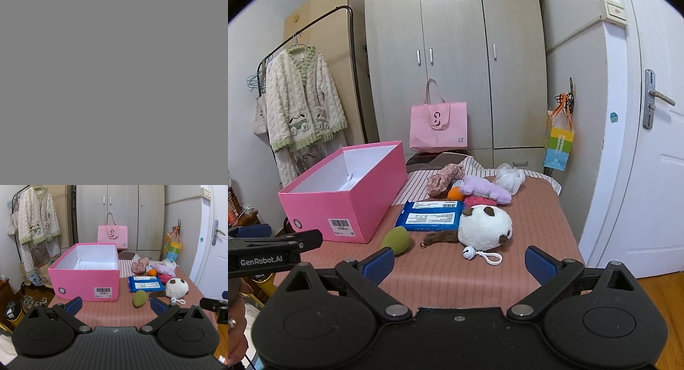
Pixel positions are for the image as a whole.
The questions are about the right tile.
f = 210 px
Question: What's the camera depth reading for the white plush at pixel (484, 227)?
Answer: 29.8 cm

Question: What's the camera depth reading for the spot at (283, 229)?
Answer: 134.8 cm

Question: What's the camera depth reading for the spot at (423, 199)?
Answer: 48.0 cm

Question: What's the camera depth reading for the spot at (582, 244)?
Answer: 79.4 cm

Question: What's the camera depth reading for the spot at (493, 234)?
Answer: 29.6 cm

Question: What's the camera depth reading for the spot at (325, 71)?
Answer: 95.7 cm

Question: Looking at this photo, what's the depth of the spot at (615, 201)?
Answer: 66.6 cm

